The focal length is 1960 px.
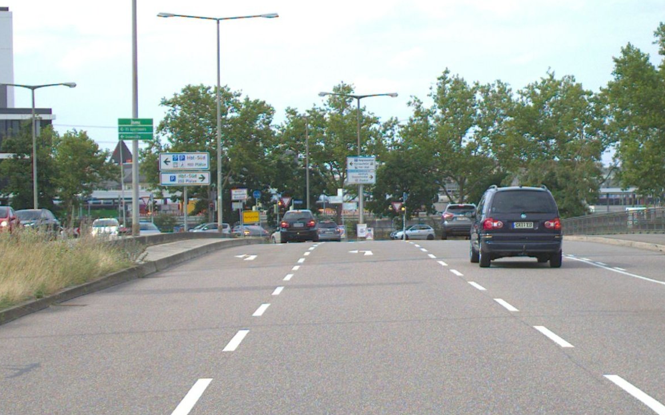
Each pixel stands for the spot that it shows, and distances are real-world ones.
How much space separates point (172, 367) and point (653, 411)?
218 inches

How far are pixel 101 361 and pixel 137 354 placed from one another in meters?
0.78

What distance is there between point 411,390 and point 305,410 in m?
1.59

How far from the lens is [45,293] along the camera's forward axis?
28.3m

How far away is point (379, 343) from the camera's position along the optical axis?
20.3 meters

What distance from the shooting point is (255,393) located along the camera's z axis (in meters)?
15.2

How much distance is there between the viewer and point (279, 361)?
18193 millimetres

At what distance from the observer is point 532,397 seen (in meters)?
14.7

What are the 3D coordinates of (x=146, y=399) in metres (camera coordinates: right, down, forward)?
(-1.42, 1.46, 14.97)

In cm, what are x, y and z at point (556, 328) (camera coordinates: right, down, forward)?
(253, 136, 2207)

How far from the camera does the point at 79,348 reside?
67.7 ft

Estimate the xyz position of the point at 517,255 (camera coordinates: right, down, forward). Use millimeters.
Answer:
(3879, 992, 40817)

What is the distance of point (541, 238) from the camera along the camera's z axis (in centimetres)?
4020

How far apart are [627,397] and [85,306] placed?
15956mm

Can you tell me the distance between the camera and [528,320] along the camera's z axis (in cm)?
2345

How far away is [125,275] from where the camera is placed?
36339 mm
